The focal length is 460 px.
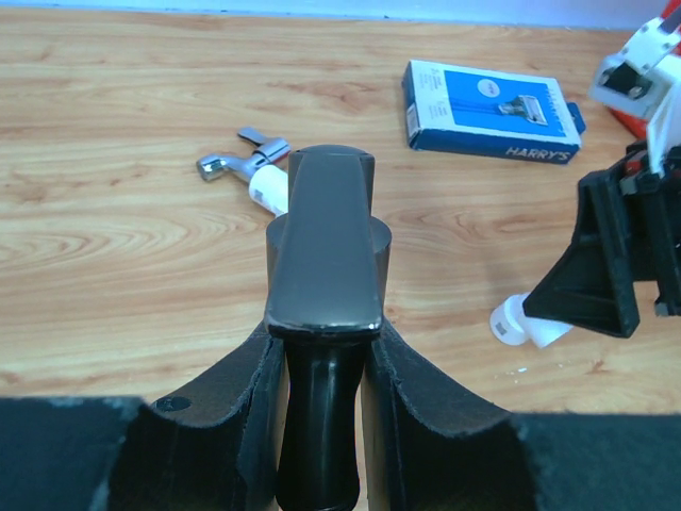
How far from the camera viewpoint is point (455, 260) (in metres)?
0.450

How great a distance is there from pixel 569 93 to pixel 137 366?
0.618 meters

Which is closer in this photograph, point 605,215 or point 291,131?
point 605,215

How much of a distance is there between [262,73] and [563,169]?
1.215 ft

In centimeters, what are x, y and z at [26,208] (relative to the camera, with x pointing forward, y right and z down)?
(39.9, -28.0, -4.2)

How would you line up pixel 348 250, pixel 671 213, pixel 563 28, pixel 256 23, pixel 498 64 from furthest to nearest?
pixel 563 28 → pixel 498 64 → pixel 256 23 → pixel 671 213 → pixel 348 250

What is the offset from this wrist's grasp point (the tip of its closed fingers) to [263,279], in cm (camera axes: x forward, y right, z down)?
(25.5, -6.3, 0.2)

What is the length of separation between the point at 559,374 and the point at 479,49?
1.485ft

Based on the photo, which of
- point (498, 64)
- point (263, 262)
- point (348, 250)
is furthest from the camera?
point (498, 64)

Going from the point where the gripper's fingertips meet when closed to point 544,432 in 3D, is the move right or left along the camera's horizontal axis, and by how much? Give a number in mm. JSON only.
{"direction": "right", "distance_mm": 20}

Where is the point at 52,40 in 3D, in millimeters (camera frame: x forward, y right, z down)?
(511, -326, -243)

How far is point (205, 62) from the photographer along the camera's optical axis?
0.534m

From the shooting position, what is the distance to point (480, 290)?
0.437 m

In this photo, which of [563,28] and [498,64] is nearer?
[498,64]

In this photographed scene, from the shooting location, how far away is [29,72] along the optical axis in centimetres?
48.1

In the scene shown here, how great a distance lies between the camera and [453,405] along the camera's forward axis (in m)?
0.076

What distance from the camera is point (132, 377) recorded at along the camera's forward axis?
0.343 metres

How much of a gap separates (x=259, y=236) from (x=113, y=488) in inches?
15.60

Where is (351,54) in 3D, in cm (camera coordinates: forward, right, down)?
(58.6, 1.4, -25.5)

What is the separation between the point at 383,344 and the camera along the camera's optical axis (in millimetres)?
111

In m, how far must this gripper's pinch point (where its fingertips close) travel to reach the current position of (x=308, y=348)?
0.040

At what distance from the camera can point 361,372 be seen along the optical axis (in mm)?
113

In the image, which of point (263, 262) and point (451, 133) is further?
point (451, 133)

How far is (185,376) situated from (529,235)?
1.181 ft

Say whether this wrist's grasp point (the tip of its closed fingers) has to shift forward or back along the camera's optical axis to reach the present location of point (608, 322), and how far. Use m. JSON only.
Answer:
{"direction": "forward", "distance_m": 0.145}

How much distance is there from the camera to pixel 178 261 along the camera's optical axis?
39.9cm

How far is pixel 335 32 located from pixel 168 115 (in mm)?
258
